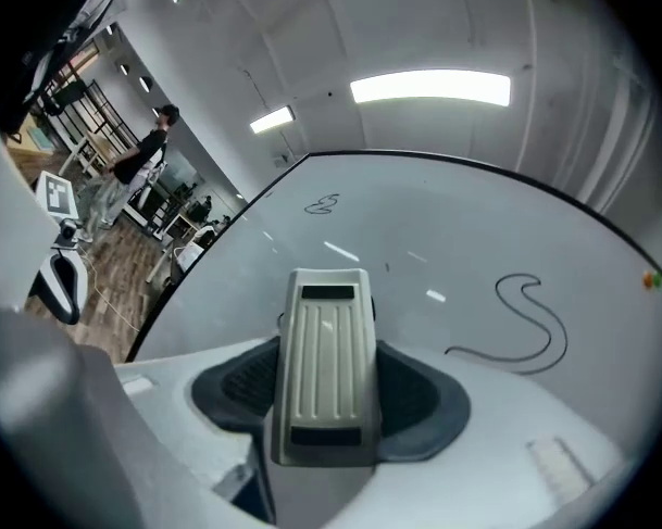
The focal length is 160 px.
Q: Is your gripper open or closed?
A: Closed around an object
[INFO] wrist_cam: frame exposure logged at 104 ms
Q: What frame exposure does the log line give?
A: 104 ms
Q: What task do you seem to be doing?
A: You seem to be wiping black marker lines off a whiteboard.
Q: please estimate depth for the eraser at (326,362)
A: From the look of it, the eraser at (326,362) is 77 mm from the camera.
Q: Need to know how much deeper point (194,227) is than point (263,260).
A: From the viewpoint, point (194,227) is farther than point (263,260) by approximately 3429 mm.
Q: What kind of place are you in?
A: You are in a large indoor room with a wood-look floor, white walls and bright ceiling lights.
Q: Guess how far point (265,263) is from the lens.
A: From the viewpoint of this photo, point (265,263) is 257 mm away.
